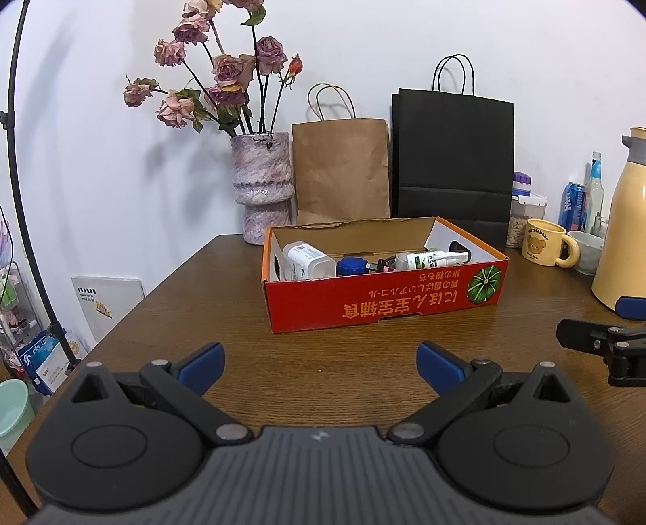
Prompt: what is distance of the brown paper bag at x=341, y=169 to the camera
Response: Approx. 0.613 metres.

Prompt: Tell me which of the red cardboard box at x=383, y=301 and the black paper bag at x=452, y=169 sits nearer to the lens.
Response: The red cardboard box.

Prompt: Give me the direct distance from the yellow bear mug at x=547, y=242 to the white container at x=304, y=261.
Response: Approx. 0.488 metres.

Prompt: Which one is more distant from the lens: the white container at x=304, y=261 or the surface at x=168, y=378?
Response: The white container at x=304, y=261.

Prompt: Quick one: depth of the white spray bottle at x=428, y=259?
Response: Approx. 0.437 metres.

